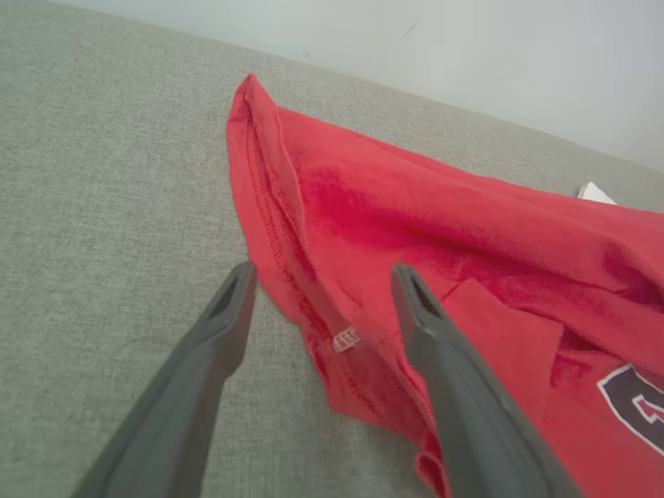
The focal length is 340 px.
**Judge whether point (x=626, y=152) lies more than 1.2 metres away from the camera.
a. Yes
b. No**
b. No

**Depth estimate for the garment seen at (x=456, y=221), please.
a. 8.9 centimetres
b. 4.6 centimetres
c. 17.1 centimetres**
c. 17.1 centimetres

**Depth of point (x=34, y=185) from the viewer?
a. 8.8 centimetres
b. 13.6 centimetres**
b. 13.6 centimetres

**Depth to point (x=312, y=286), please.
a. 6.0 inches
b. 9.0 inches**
a. 6.0 inches

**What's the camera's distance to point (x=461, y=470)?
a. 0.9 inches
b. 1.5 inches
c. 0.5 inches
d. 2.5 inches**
d. 2.5 inches

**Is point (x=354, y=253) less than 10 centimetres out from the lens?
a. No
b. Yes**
a. No

